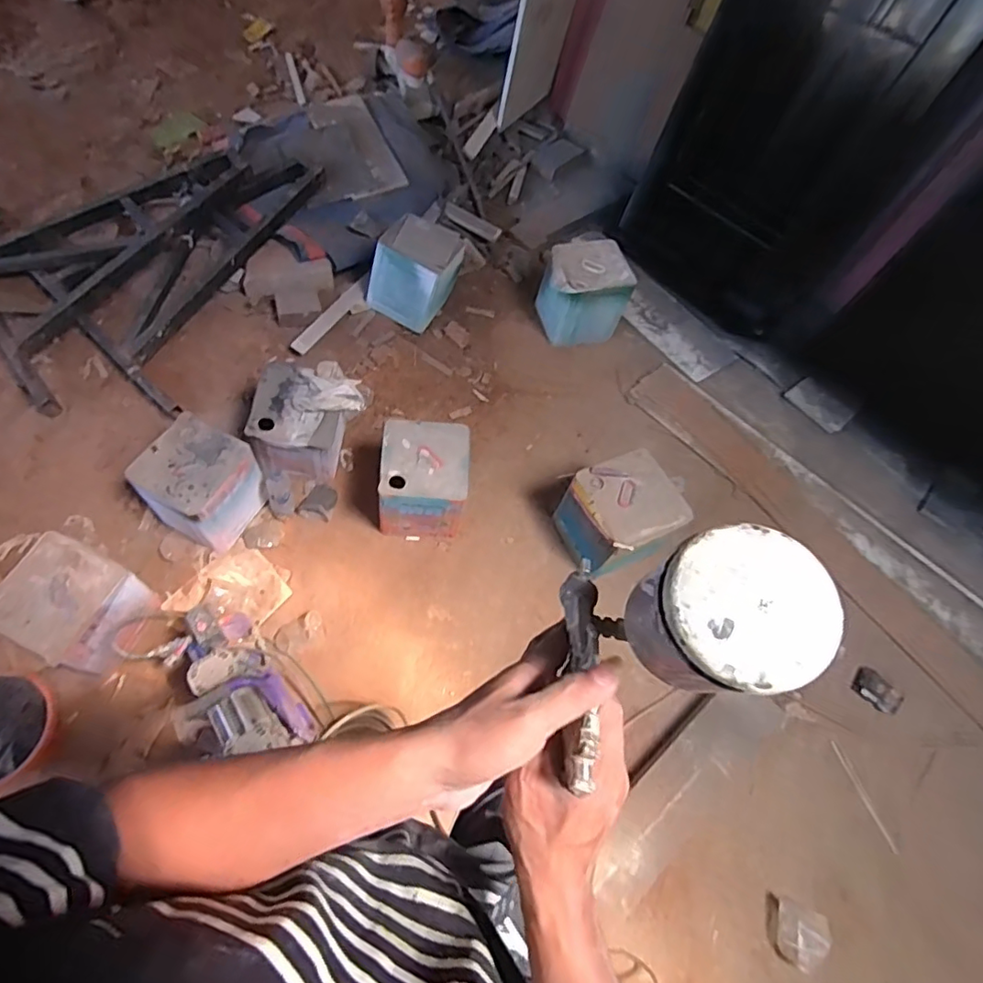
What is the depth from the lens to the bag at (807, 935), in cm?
117.9
